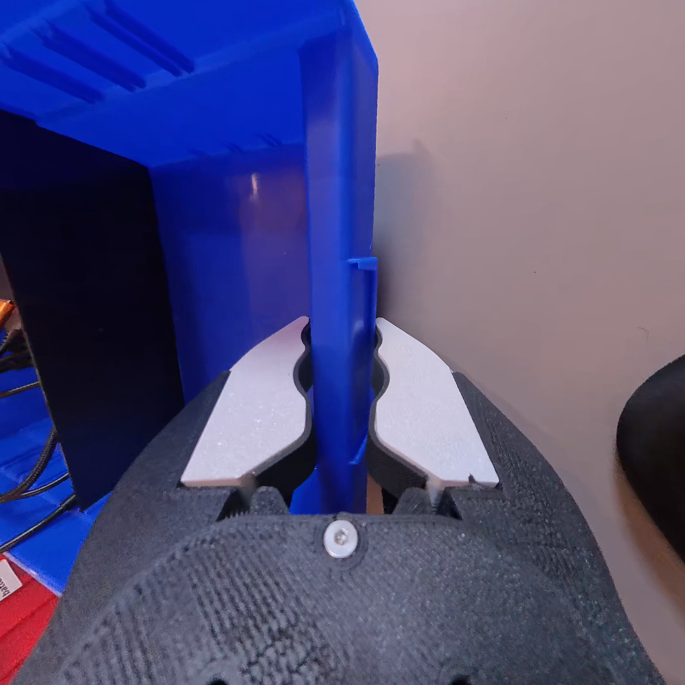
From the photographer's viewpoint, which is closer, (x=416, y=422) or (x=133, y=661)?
(x=133, y=661)

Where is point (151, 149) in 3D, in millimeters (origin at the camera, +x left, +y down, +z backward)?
(94, -95, -142)

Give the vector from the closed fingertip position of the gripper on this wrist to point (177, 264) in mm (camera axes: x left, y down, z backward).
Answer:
(100, -38, -31)

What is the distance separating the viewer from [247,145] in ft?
0.44

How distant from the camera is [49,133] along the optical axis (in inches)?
4.91

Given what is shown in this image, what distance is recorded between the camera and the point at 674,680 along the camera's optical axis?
0.13m

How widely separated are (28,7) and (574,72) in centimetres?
15.6

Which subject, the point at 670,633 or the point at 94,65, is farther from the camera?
the point at 670,633

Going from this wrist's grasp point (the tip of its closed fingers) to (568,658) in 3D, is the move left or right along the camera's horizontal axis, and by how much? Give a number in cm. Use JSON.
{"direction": "right", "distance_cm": 3.0}

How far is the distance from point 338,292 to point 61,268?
0.14 meters

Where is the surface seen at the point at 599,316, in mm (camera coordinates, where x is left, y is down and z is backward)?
(-99, -10, -111)

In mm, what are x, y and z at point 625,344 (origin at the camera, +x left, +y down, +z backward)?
(-108, 1, -110)

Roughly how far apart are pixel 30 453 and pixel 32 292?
165mm

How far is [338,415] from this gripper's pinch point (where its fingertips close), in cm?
5.2

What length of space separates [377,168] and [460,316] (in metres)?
0.08

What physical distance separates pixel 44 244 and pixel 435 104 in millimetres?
179

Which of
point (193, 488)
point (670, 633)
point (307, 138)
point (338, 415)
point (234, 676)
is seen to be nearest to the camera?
point (234, 676)

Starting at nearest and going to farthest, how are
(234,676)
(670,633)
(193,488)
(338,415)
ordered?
(234,676), (193,488), (338,415), (670,633)

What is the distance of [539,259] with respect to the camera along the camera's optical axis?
11.4 cm

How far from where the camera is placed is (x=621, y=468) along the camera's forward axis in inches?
4.76

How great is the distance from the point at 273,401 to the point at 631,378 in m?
0.14

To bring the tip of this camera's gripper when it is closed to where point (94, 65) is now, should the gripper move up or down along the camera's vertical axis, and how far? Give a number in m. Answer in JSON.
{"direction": "up", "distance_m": 0.076}

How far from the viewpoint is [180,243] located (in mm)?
170

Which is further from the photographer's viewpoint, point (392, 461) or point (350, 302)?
point (350, 302)

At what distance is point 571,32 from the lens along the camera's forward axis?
94 mm

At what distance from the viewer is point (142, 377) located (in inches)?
7.07

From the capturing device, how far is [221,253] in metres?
0.16
